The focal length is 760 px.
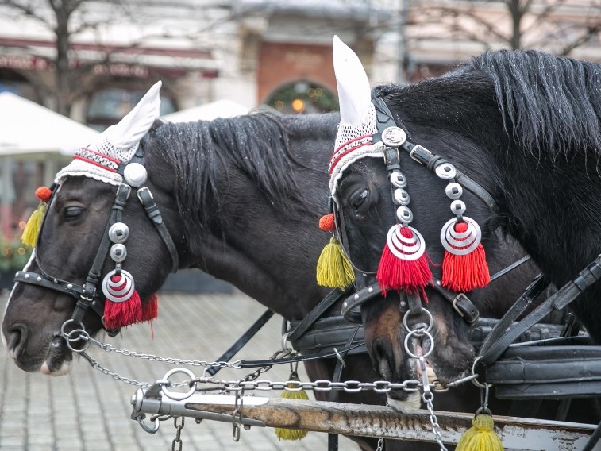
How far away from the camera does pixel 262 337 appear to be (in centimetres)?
880

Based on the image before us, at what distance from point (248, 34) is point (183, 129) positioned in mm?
11769

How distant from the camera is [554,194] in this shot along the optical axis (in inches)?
79.6

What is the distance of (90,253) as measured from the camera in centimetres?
288

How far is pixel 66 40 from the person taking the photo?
10.3 meters

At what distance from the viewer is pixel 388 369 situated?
204cm

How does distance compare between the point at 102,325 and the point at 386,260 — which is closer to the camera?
the point at 386,260

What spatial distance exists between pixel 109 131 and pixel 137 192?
290 mm

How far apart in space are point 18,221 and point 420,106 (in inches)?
457

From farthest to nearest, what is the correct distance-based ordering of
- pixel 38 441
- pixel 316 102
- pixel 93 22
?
pixel 316 102 > pixel 93 22 > pixel 38 441

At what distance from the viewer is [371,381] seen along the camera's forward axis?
109 inches

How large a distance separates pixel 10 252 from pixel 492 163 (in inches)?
397

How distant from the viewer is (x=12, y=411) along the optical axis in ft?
18.3

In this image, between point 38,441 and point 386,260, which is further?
point 38,441

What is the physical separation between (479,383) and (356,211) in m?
0.60

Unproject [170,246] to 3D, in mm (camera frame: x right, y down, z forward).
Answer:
(-496, 80, 2898)

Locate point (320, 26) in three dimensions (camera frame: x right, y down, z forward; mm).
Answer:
(379, -3804, 14611)

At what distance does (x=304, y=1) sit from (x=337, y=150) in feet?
41.9

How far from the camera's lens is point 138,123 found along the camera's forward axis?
2.96 meters

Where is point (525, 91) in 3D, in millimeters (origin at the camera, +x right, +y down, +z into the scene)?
(591, -352, 2019)

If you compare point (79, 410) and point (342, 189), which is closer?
point (342, 189)

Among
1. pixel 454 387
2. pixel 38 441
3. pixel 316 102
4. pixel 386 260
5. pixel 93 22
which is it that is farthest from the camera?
pixel 316 102

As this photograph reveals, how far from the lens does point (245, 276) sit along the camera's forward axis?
118 inches
